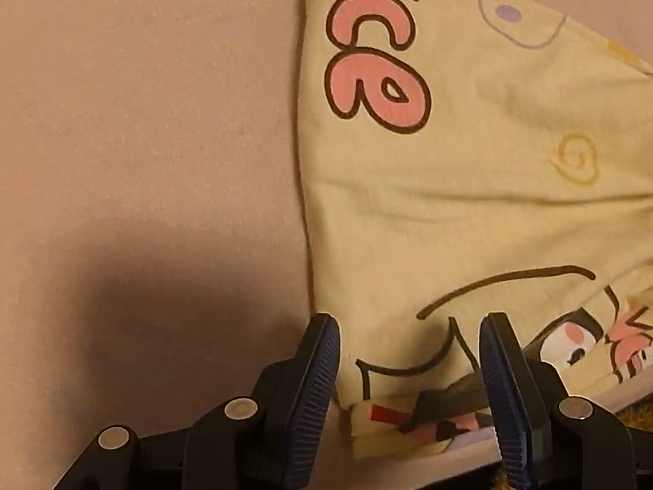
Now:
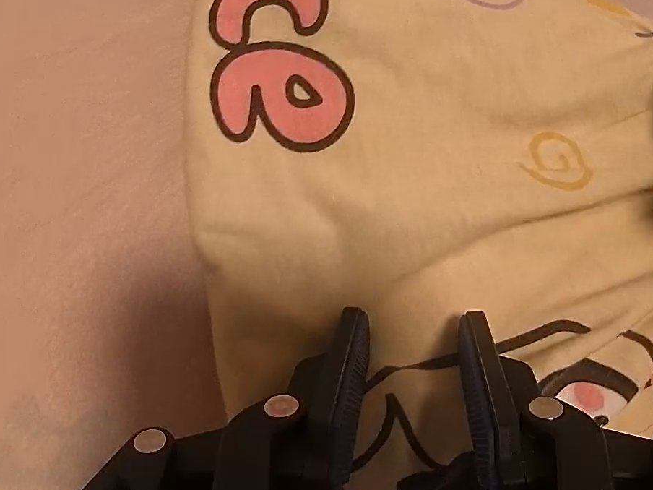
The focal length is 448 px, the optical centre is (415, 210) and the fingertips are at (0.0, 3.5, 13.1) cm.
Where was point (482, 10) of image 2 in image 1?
[522, 49]
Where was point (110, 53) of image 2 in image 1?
[227, 26]
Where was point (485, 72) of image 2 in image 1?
[519, 94]
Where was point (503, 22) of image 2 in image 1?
[538, 58]
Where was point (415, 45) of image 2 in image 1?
[475, 68]
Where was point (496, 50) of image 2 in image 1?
[533, 78]
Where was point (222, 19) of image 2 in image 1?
[336, 24]
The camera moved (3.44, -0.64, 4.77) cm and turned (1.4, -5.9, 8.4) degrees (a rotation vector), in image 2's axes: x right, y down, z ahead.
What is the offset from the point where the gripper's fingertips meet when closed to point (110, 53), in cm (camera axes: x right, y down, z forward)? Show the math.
In image 1: (227, 26)
Lens distortion: too large to triangulate
Estimated depth ≈ 12.0 cm
Right of the camera ≈ -10.4 cm
Down from the camera ≈ -5.4 cm
From the fingertips = (right, down, depth) - fingertips = (-10.4, -5.4, 12.0) - (0.0, 3.5, 13.1) = (-10.4, -8.9, -1.1) cm
If I closed now, would that point be between the fingertips? no
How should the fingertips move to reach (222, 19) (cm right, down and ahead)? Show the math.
In image 1: (336, 24)
Lens distortion: too large to triangulate
Estimated depth ≈ 13.0 cm
Right of the camera ≈ -6.5 cm
Down from the camera ≈ -6.4 cm
From the fingertips = (right, down, depth) - fingertips = (-6.5, -6.4, 13.0) - (0.0, 3.5, 13.1) = (-6.5, -9.9, -0.1) cm
If I closed now, would that point be between the fingertips? no
